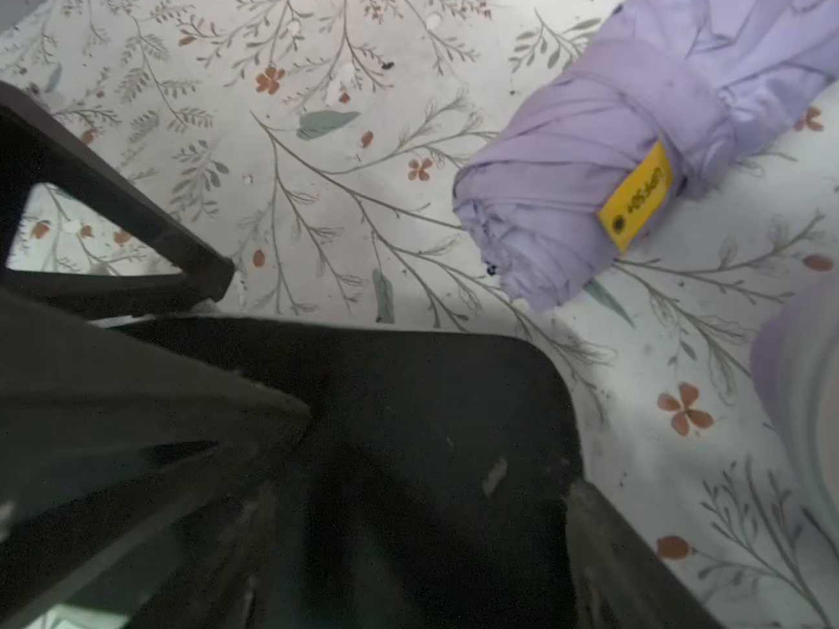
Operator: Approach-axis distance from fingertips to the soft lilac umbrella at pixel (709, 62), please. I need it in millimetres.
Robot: around 81 mm
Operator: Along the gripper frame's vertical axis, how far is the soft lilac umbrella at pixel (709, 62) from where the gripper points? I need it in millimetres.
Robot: 79 mm up
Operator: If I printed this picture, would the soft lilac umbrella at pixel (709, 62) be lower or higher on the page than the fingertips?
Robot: higher
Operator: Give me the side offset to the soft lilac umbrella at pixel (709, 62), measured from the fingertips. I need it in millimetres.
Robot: 86 mm right
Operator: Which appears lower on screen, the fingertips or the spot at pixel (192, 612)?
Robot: the spot at pixel (192, 612)
